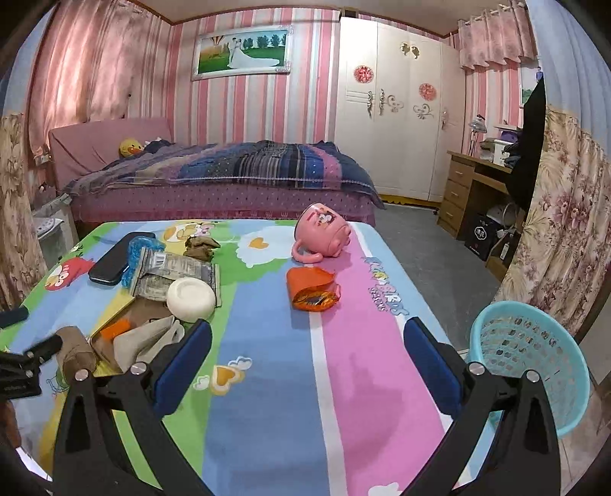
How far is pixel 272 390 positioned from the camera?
0.604ft

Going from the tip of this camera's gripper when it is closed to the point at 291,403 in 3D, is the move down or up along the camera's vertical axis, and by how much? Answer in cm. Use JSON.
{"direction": "down", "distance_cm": 9.6}

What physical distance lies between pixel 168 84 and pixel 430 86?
337.6 cm

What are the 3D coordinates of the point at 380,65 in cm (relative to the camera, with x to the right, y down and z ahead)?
(78.1, -195.0, 182.5)

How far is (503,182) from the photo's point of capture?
1.215 m

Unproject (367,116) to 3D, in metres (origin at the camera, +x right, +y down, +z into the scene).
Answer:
(0.639, -1.399, 2.108)

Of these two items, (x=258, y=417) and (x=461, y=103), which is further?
(x=461, y=103)

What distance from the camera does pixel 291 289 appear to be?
0.283 metres

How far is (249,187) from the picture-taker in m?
1.080

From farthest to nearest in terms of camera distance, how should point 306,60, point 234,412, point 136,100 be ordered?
point 306,60
point 136,100
point 234,412

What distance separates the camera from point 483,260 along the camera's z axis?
1.463 meters

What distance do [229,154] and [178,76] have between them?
2347mm

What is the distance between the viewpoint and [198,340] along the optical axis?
3.58 inches

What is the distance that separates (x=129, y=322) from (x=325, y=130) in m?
3.024

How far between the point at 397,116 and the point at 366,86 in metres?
0.467

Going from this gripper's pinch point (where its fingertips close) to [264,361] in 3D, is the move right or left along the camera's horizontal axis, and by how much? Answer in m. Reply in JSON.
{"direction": "left", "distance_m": 0.042}

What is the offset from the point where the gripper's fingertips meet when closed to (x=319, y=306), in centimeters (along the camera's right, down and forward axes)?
(1.3, 3.0, 14.1)

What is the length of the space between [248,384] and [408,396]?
5.88 inches

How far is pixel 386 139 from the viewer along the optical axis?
222.2 centimetres

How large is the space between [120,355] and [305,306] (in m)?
0.214

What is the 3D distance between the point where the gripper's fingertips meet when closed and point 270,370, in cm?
11.3

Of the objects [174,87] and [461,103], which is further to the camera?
[174,87]

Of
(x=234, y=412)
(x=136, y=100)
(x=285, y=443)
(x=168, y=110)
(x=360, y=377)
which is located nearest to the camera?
(x=285, y=443)

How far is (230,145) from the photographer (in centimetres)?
215.6

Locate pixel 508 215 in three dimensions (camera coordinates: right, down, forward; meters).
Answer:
(1.550, -0.267, 1.301)

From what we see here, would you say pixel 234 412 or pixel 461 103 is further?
pixel 461 103

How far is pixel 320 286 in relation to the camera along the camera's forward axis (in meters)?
0.284
